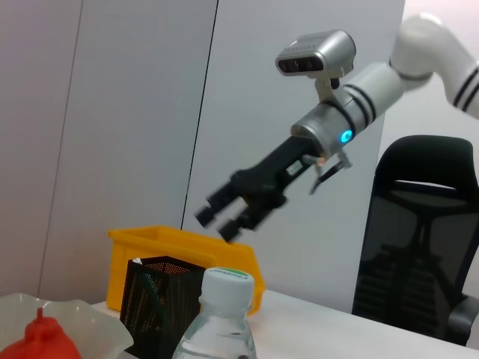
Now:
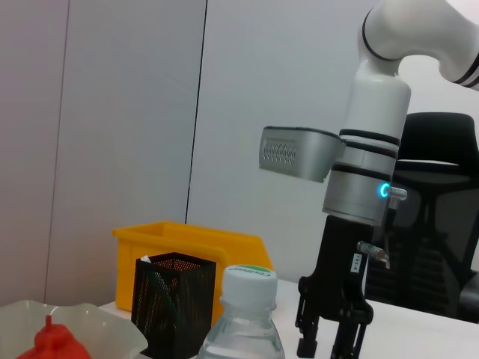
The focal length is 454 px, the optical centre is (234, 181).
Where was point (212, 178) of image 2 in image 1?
[210, 187]
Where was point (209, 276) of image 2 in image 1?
[198, 281]
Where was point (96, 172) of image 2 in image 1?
[96, 174]
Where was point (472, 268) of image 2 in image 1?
[463, 292]
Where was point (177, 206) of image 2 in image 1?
[173, 211]
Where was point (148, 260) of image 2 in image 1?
[140, 262]
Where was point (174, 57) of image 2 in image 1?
[180, 67]
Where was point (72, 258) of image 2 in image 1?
[68, 256]
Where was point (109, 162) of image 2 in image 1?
[110, 165]
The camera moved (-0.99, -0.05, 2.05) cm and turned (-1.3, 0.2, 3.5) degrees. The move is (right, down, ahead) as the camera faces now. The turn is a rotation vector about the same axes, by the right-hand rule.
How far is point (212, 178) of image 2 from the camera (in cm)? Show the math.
Same point in image 1: (210, 187)
Lens distortion: small
Without the rotation = (210, 187) rotated by (1.3, -0.2, -3.5) degrees = (209, 178)
Shift in x = 209 - 212 = -3 px, too small to triangulate
Depth by eye: about 99.1 cm
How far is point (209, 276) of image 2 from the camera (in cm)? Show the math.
Same point in image 1: (198, 281)
Lens distortion: small
Without the rotation = (198, 281) rotated by (1.3, -0.2, -3.5) degrees = (202, 272)
Shift in x = 202 - 209 = -7 px, too small to triangulate
Depth by eye: about 55.0 cm
